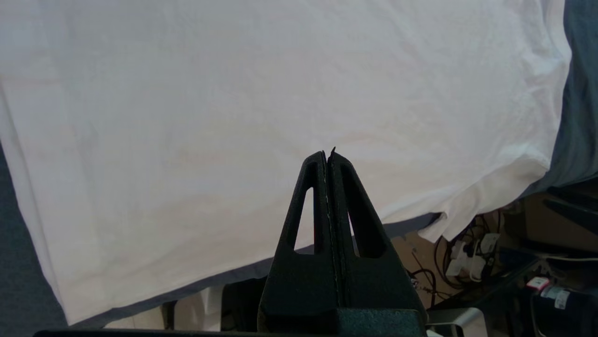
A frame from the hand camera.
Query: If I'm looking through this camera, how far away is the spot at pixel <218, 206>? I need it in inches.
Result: 9.4 in
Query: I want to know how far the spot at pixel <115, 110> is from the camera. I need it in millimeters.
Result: 198 mm
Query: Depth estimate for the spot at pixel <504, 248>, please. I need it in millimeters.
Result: 1267 mm
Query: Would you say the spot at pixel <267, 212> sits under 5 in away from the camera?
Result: nope
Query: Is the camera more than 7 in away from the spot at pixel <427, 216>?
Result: yep
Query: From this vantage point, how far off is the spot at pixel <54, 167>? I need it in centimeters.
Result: 18.5 cm
